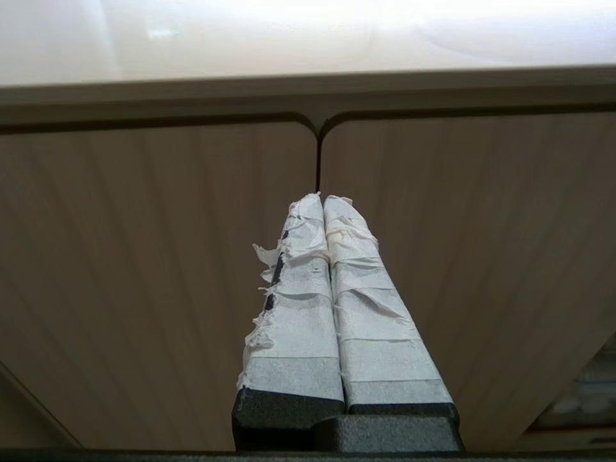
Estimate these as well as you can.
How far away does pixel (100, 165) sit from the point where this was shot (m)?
The camera is 0.331 meters from pixel (100, 165).
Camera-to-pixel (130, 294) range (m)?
Estimated at 0.440 meters.
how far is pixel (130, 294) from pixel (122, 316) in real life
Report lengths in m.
Roughly 0.044 meters.
